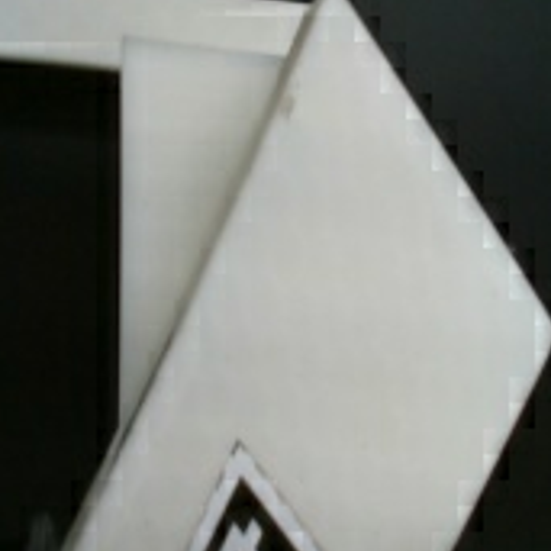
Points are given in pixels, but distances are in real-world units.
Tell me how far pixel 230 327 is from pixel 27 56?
0.536ft

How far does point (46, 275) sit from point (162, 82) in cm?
15.8

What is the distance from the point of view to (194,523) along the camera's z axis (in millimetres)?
95

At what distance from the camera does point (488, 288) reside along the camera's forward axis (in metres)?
0.096

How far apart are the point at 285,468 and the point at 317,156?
3.3 cm

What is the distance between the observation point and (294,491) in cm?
9.6

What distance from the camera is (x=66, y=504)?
0.849 feet

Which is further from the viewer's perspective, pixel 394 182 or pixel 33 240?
pixel 33 240

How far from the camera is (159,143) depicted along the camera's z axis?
0.118 metres

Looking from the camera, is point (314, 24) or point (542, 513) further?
point (542, 513)

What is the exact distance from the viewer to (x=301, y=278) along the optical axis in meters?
0.092

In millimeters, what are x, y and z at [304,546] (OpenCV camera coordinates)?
(6, 29, 98)

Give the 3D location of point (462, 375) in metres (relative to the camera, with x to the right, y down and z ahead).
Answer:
(0.036, 0.011, 0.097)

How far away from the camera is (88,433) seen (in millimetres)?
257

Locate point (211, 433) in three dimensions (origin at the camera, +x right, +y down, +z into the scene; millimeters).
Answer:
(-12, 16, 93)

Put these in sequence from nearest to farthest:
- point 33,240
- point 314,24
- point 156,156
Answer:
point 314,24 → point 156,156 → point 33,240

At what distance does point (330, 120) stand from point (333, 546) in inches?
1.80

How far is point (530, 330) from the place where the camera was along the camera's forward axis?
0.323 feet

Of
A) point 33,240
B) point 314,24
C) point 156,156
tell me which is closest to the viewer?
point 314,24

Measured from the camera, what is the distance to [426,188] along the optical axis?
0.306 ft

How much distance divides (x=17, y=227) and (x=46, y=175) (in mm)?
20

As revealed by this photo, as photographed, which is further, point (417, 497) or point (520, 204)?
point (520, 204)

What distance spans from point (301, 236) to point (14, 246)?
0.659 feet
